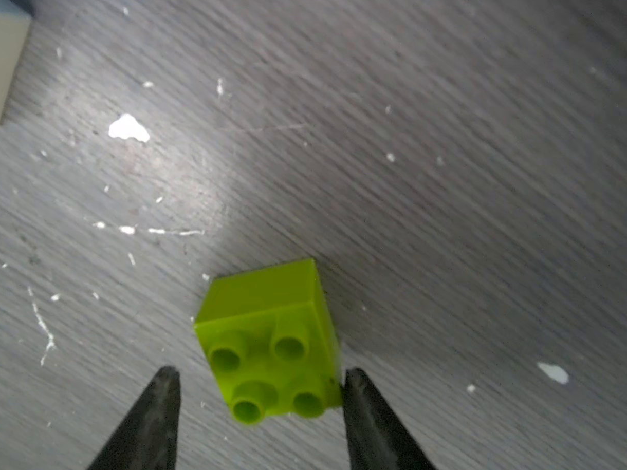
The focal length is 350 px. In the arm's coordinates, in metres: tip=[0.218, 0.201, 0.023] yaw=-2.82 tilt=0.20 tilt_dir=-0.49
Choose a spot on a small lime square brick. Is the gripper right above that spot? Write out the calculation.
Small lime square brick: pixel (272, 342)
Going straight down, the gripper lands at: (296, 386)
Gap right in the image ≈ -0.005 m
Gap up in the image ≈ 0.021 m
Image right, in the arm's axes = (cos(yaw), sin(yaw)) = (cos(-2.82), sin(-2.82)) = (-0.949, -0.316)
Image up, in the arm's axes = (-sin(yaw), cos(yaw)) = (0.316, -0.949)
Move = gap right · image right + gap up · image up = -0.005 · (-0.949, -0.316) + 0.021 · (0.316, -0.949) = (0.011, -0.018) m
New position = tip + move = (0.218, 0.201) + (0.011, -0.018) = (0.229, 0.183) m
Length of the move = √(0.011² + (-0.018)²) = 0.021 m
Lined up (within 0.02 m)? 0.021 ≥ 0.02, so no
